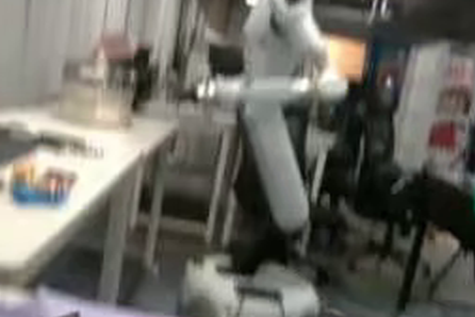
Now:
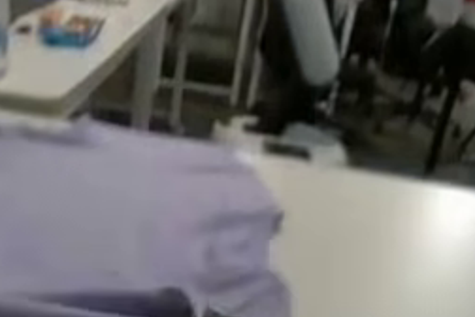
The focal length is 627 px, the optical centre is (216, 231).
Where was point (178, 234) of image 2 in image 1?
out of view
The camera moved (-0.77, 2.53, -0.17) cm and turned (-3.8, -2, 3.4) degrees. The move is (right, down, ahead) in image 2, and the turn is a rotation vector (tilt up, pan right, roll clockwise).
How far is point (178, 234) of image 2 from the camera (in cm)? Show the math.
Same point in image 1: out of view, so can't triangulate
Depth: about 49.0 cm
